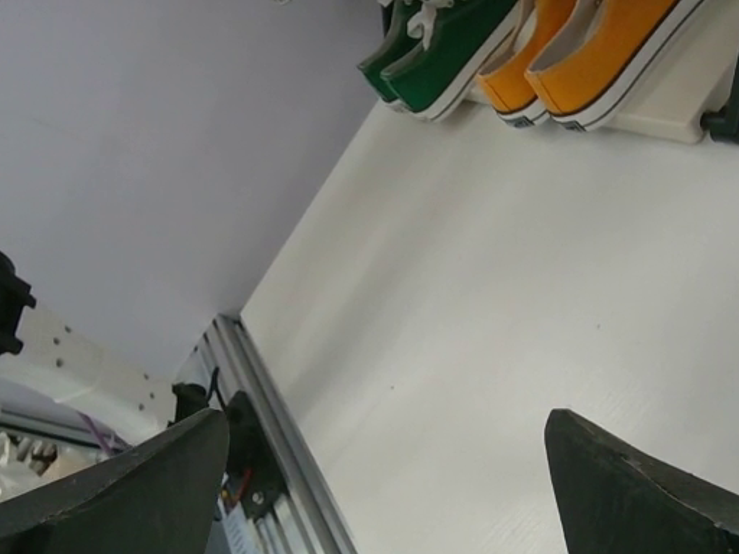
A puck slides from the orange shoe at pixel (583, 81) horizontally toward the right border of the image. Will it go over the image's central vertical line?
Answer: no
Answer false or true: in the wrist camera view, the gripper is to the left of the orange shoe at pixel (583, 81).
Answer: true
